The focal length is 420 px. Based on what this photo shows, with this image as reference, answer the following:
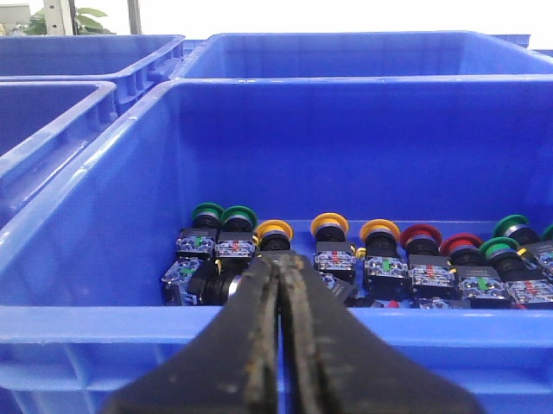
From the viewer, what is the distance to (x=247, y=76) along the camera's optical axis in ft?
2.291

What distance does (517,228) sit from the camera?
0.405 metres

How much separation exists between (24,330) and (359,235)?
1.150 ft

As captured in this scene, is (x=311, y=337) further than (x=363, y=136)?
No

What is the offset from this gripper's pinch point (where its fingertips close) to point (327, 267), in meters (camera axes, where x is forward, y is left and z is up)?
(0.249, -0.044, -0.034)

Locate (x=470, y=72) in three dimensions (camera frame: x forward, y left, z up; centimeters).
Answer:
(64.6, -29.1, 17.6)

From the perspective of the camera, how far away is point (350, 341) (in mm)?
72

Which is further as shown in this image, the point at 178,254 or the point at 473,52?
the point at 473,52

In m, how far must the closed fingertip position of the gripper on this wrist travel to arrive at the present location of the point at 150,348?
0.055

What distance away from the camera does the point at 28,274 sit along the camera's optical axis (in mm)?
183

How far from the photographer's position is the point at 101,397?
0.157m

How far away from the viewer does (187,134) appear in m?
0.419

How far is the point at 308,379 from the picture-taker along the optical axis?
0.206ft

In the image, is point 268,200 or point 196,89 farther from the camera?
point 268,200

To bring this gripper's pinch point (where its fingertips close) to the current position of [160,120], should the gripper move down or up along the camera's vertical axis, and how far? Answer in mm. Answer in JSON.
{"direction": "up", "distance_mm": 93}

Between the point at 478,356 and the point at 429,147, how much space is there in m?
0.309

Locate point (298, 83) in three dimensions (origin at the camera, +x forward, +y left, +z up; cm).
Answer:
(40.2, -2.0, 10.1)

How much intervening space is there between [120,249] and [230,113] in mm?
186

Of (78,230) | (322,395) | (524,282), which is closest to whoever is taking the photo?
(322,395)

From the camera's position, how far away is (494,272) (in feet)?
1.166

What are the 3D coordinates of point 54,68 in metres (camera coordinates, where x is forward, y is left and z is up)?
(0.696, 0.361, 0.196)

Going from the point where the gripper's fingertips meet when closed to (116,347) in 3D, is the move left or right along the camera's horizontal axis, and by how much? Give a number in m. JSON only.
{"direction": "left", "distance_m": 0.055}

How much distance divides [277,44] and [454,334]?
613 mm

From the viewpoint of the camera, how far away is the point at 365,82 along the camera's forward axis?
0.401 m

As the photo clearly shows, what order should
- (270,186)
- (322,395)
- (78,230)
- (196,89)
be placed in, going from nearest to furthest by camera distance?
(322,395) → (78,230) → (196,89) → (270,186)

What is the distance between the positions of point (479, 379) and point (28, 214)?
0.652ft

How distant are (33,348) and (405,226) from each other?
380 millimetres
